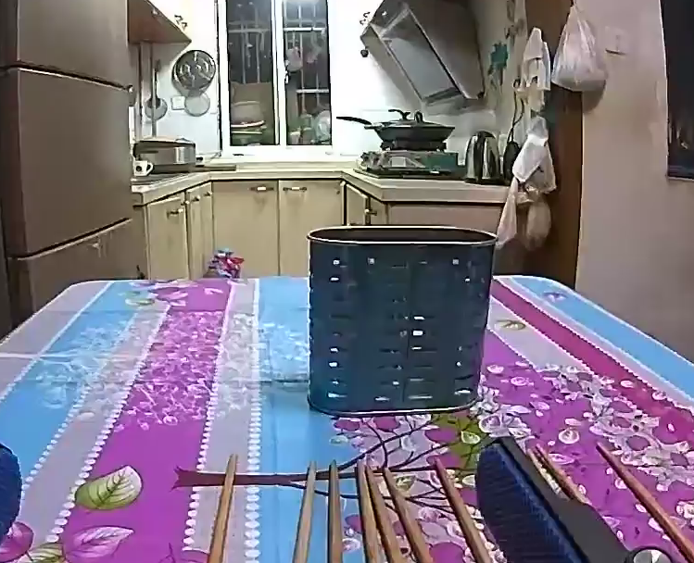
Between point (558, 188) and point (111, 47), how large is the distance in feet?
4.423

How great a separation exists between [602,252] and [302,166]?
2108 mm

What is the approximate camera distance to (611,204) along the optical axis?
1.666m

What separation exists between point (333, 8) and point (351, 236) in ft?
11.815

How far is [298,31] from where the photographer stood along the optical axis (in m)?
3.634

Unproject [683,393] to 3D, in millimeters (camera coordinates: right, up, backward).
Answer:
(337, -107, -486)

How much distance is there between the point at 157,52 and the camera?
339.2 cm

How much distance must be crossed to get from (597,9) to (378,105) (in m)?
2.190

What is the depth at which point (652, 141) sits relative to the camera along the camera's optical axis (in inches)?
64.82

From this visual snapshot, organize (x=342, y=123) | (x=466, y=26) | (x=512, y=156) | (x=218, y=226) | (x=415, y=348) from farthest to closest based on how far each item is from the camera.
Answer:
1. (x=342, y=123)
2. (x=218, y=226)
3. (x=466, y=26)
4. (x=512, y=156)
5. (x=415, y=348)

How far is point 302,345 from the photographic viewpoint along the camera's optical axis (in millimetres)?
600

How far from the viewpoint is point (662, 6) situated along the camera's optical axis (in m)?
1.600

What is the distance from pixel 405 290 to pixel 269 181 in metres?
2.978

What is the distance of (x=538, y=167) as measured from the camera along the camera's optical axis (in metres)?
1.691

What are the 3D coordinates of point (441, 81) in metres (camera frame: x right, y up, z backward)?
(0.480, 0.954, -2.619)

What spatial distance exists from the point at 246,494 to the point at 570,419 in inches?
10.76

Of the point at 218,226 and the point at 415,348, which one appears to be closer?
the point at 415,348

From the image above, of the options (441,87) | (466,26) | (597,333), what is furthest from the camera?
(441,87)

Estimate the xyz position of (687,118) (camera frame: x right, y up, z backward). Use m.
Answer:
(1.234, 0.558, -1.706)

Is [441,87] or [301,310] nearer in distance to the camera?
[301,310]

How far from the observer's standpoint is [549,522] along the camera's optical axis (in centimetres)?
8.5

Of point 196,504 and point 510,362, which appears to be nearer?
point 196,504

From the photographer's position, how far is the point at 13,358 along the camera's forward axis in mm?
521
